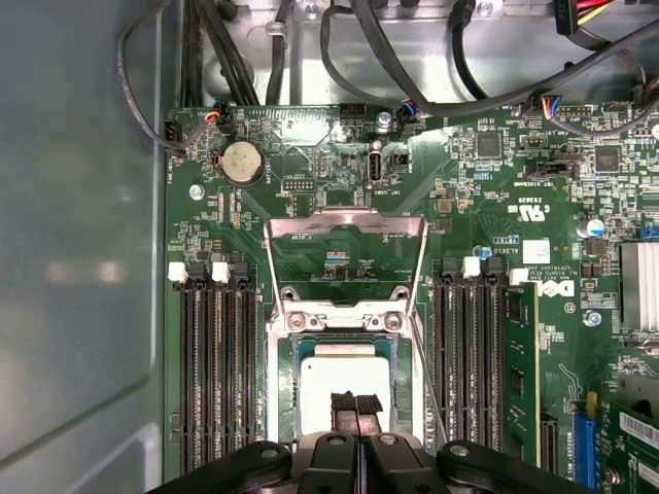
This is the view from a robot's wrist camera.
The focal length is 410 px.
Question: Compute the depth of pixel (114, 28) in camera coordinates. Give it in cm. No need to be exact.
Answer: 16 cm

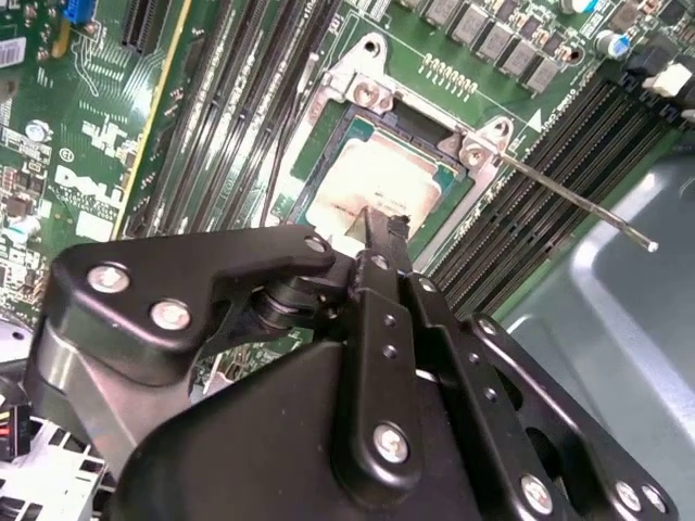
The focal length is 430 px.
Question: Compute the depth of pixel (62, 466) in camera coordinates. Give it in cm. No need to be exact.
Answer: 23 cm

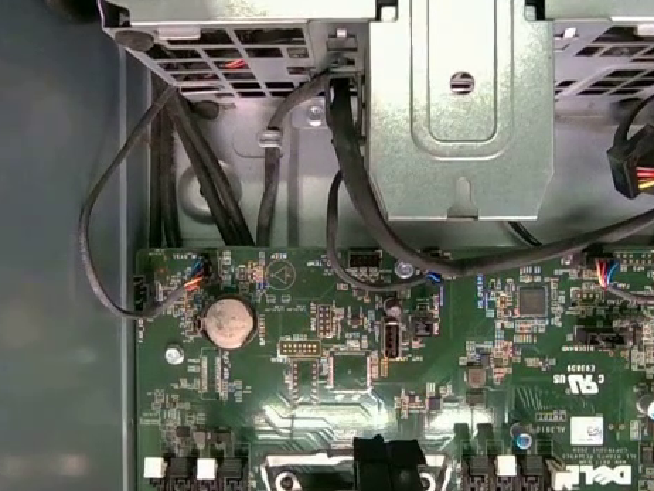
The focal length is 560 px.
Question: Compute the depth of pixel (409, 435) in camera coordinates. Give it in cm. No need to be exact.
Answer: 23 cm

